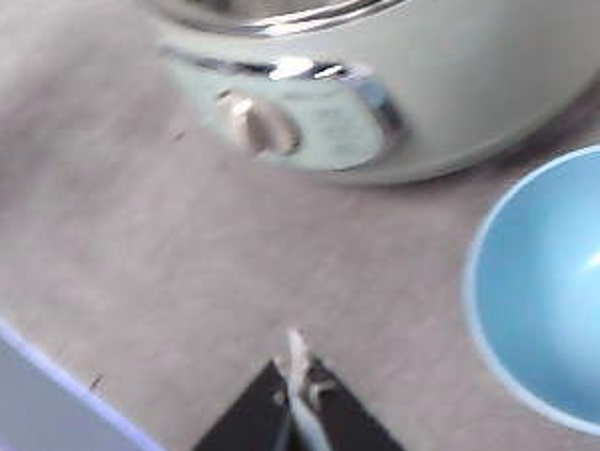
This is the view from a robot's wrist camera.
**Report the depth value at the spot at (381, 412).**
around 404 mm

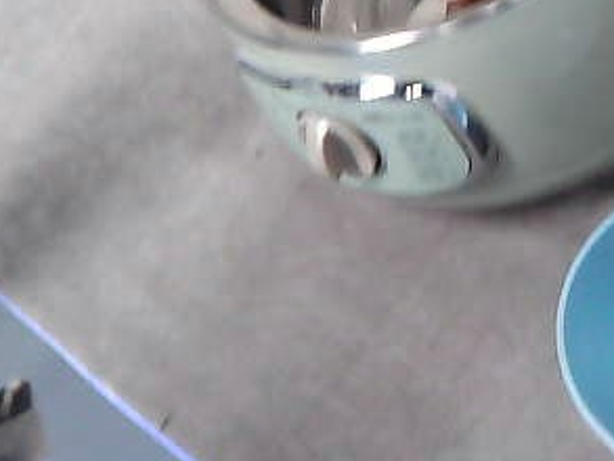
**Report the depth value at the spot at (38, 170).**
around 626 mm

